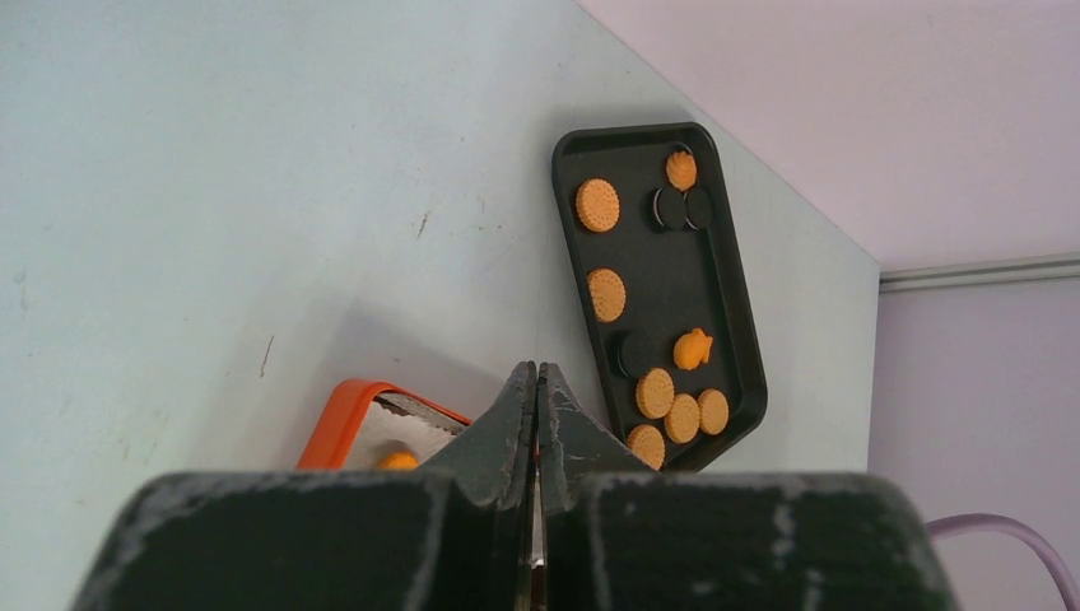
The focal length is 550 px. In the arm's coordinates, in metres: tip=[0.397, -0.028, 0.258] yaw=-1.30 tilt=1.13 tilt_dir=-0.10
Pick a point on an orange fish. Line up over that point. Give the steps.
Orange fish: at (692, 348)
Where the gripper would land: (301, 375)
Gap right in the picture ≈ 0.371 m
Gap up in the picture ≈ 0.025 m
Picture right, in the arm's axes = (cos(yaw), sin(yaw)) = (cos(-1.30), sin(-1.30)) = (0.267, -0.964)
Picture up, in the arm's axes = (-sin(yaw), cos(yaw)) = (0.964, 0.267)
Move = gap right · picture right + gap up · picture up = 0.371 · (0.267, -0.964) + 0.025 · (0.964, 0.267) = (0.123, -0.351) m
Target = tip + move = (0.397, -0.028) + (0.123, -0.351) = (0.520, -0.379) m
Length of the move = √(0.123² + (-0.351)²) = 0.372 m
Lined up before the move (within 0.02 m)? 0.372 ≥ 0.02, so no
